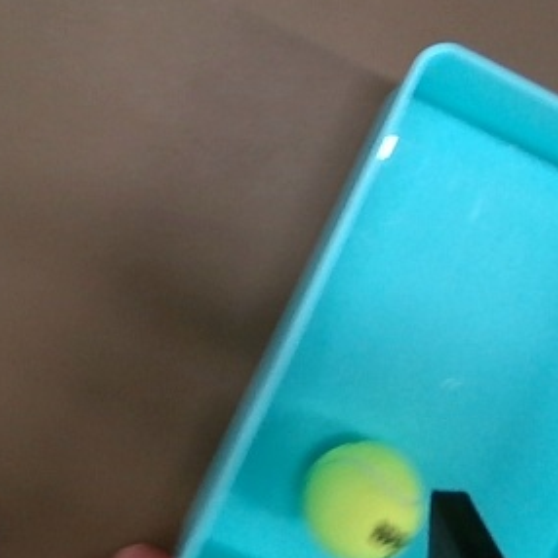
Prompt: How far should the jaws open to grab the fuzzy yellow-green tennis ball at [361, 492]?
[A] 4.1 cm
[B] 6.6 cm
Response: B

